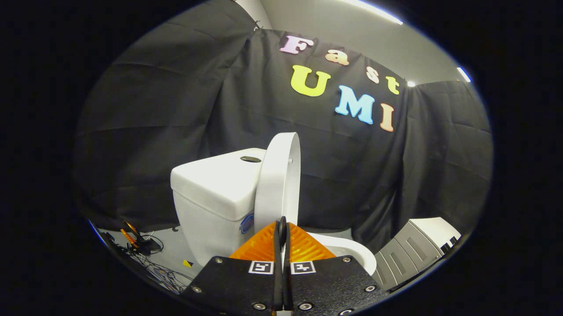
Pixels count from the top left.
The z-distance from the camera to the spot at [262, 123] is 961 mm.
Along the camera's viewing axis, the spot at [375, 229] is 976 mm out.
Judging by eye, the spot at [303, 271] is 60 mm from the camera.
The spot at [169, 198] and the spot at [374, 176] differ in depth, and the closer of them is the spot at [169, 198].
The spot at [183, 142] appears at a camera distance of 732 mm.
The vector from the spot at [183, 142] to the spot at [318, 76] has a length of 1167 mm.
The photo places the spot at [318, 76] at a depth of 971 mm.
